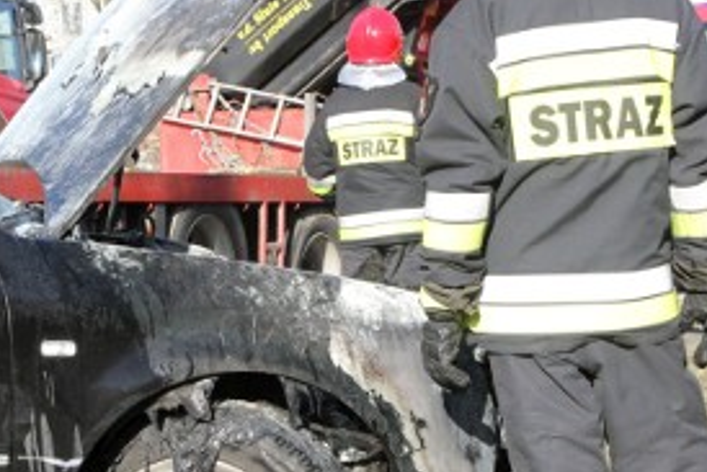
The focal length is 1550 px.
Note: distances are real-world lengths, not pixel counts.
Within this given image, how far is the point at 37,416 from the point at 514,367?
1110 millimetres

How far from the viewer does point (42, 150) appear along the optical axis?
4.52 m

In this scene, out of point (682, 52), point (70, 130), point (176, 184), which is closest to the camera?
point (682, 52)

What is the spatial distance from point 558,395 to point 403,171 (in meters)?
2.98

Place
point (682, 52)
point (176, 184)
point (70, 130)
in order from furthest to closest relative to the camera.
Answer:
point (176, 184) → point (70, 130) → point (682, 52)

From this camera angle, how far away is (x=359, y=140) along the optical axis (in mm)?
6457

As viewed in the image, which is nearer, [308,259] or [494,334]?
[494,334]

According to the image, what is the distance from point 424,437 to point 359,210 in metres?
2.67

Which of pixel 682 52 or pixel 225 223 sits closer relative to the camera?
pixel 682 52

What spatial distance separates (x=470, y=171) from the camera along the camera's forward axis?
3.50m

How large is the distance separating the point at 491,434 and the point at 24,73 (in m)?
9.47

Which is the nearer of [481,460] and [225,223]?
[481,460]

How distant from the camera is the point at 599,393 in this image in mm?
3511

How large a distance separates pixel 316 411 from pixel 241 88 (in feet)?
25.4

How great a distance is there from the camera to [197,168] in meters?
11.2

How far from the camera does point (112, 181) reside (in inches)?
170

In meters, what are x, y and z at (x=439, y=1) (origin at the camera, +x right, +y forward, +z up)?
(0.61, 11.21, 1.68)

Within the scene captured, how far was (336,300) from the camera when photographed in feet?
12.7

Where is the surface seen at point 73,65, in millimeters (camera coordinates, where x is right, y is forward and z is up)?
(-933, 5135, 568)

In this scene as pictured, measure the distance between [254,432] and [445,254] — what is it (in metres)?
0.63

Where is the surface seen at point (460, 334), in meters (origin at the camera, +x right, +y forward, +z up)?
(0.25, 3.62, -0.23)

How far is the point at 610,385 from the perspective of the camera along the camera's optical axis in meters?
3.48

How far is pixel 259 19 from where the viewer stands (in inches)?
442
